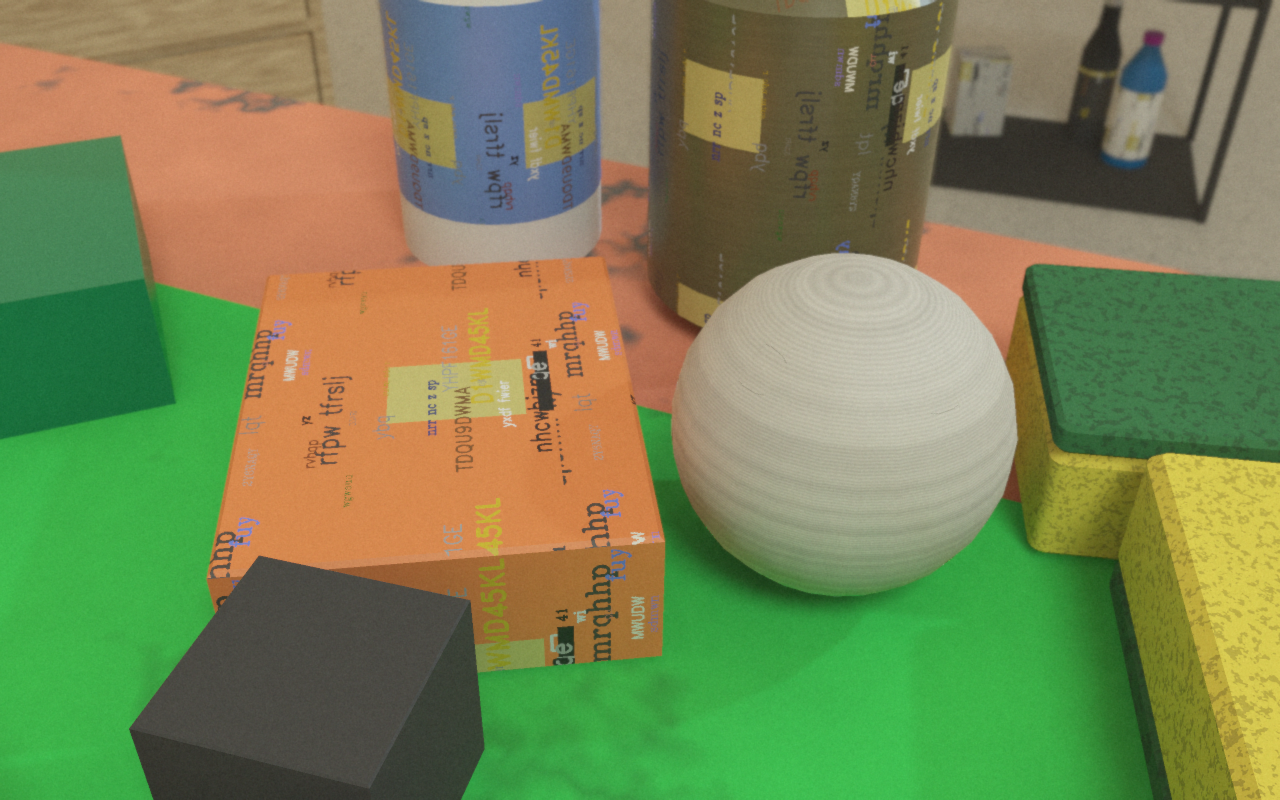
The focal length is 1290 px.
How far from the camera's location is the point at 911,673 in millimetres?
210

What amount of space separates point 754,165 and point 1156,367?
84 millimetres

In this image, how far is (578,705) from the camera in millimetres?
204

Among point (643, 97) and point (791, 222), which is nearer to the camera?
point (791, 222)

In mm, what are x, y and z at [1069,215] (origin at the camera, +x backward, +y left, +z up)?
(-1868, -622, 267)

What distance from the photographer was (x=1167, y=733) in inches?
7.30

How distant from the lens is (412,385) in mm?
227

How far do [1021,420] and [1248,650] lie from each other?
8.0cm

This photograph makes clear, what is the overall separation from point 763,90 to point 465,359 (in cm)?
7.7

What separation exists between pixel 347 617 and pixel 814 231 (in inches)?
5.21

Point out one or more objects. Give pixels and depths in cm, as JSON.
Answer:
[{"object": "box", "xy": [454, 452], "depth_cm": 21.2}, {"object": "cube", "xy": [319, 695], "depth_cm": 16.3}]

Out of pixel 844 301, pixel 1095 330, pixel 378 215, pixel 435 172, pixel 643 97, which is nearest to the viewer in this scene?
pixel 844 301

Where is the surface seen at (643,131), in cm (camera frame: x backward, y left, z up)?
(-208.5, -0.6, 43.4)

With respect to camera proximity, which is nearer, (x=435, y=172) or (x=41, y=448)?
(x=41, y=448)

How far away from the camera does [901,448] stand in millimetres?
188

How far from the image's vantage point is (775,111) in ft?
0.81

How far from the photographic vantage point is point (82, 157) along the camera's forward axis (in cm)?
29.1

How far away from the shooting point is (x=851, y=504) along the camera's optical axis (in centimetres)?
19.0
